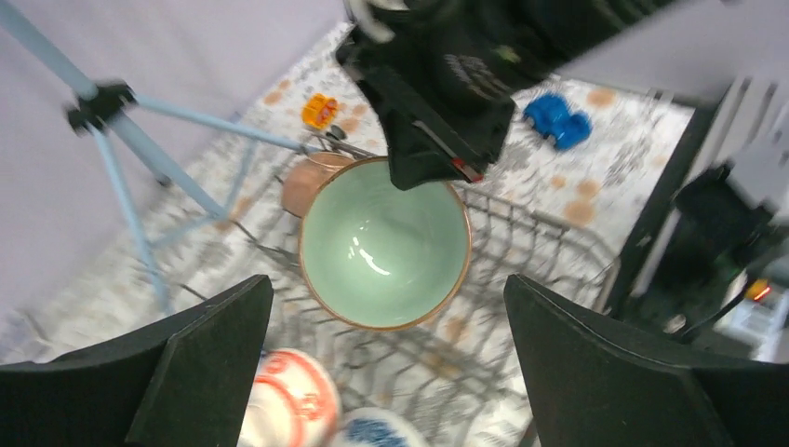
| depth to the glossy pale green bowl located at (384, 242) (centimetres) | 31.2 |
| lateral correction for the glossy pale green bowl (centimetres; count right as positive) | -0.7 |
